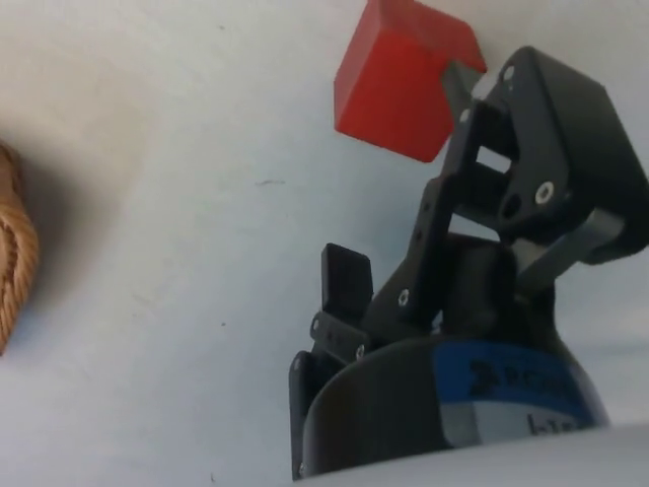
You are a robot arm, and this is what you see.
Pixel (334, 189) closer than the cube at (398, 83)? Return a boolean.
false
Where along the depth axis is pixel (173, 206), counting from the camera? Report lengths in centimetres.
roughly 36.1 centimeters
What distance is there between the cube at (398, 83) and pixel (119, 218)? Report lengths in centimetres.
roughly 19.7 centimeters
what is distance of pixel (265, 61) to the camera
Report lengths in centimetres.
roughly 30.2 centimeters
please estimate depth for pixel (165, 411)
Report lengths in centimetres.
roughly 49.9 centimeters
Is pixel (313, 289) nearer to the camera than pixel (280, 50), or the other way round?
pixel (280, 50)
Camera distance of pixel (119, 218)? Report lengths in centimetres.
roughly 36.8 centimeters
